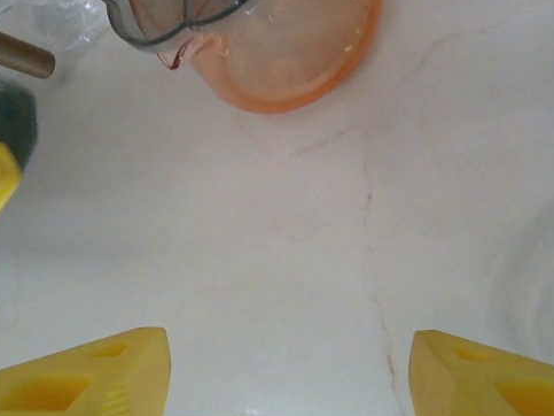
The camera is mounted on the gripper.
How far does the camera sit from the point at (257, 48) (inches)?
Approx. 10 inches
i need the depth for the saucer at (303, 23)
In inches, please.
Approx. 9 inches
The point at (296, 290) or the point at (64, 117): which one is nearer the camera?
The point at (296, 290)
